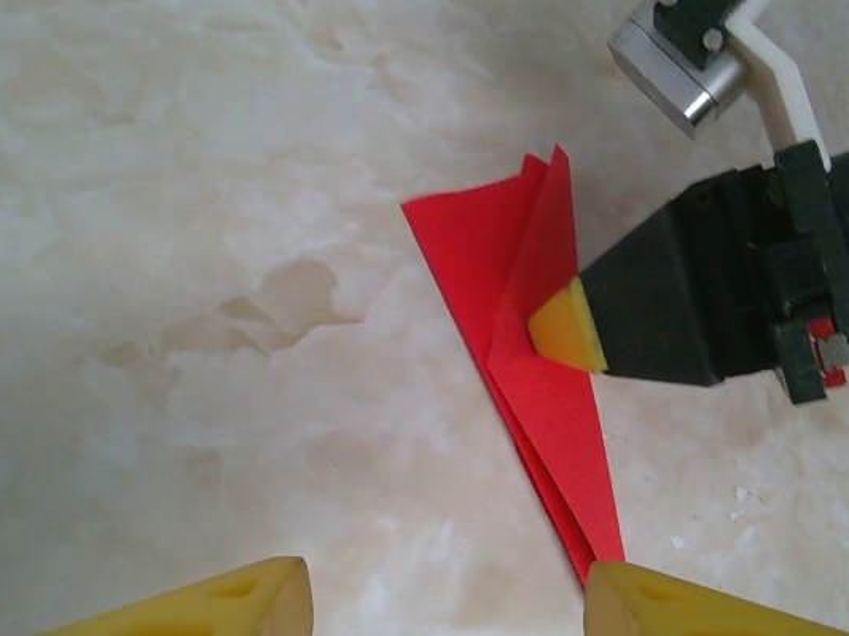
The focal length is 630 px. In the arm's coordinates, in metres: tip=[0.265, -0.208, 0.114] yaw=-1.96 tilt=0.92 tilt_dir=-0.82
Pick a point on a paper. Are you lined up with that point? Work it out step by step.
Paper: at (558, 423)
Spot straight below the gripper: (274, 589)
Offset right in the image ≈ 0.100 m
Offset up in the image ≈ 0.061 m
Image right, in the arm's axes = (cos(yaw), sin(yaw)) = (cos(-1.96), sin(-1.96)) = (-0.379, -0.925)
Image up, in the arm's axes = (-sin(yaw), cos(yaw)) = (0.925, -0.379)
Move = offset right × image right + offset up × image up = 0.100 × (-0.379, -0.925) + 0.061 × (0.925, -0.379) = (0.019, -0.116) m
Target = tip + move = (0.265, -0.208) + (0.019, -0.116) = (0.284, -0.324) m
Length of the move = √(0.019² + (-0.116)²) = 0.118 m
Lined up (within 0.02 m)? 0.118 ≥ 0.02, so no
